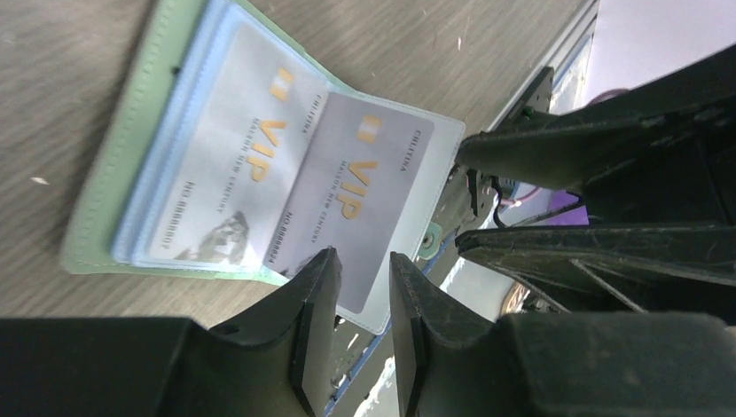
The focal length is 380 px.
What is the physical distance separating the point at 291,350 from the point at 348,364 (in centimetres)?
24.6

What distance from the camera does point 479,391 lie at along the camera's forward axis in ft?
0.14

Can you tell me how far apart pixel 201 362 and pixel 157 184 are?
0.10 meters

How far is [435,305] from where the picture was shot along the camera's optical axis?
0.09 metres

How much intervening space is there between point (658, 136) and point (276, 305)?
5.70 inches

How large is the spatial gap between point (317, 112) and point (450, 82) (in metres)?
0.14

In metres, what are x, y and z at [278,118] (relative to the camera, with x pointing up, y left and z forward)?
(0.036, 0.036, 0.154)

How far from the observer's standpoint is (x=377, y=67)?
0.681ft

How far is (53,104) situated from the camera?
0.10 metres

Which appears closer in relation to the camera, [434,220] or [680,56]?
[434,220]

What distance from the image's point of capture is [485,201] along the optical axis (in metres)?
0.40

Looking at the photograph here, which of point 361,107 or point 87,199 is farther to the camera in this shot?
point 361,107

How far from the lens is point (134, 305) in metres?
0.14

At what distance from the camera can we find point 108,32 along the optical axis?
109 millimetres

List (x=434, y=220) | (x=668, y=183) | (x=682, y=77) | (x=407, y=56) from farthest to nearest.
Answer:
(x=434, y=220), (x=407, y=56), (x=668, y=183), (x=682, y=77)

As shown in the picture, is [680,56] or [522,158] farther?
[680,56]

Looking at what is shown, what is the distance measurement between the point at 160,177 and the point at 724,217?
0.634ft

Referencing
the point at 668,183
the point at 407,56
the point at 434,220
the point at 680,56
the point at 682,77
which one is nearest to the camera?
the point at 682,77

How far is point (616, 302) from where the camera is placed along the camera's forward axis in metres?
0.15

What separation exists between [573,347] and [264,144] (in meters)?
0.14

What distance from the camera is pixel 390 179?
0.16 metres

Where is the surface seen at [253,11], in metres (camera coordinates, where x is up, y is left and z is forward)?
(0.072, 0.042, 0.138)

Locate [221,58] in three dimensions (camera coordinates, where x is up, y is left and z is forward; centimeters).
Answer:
(5.0, 4.9, 12.8)
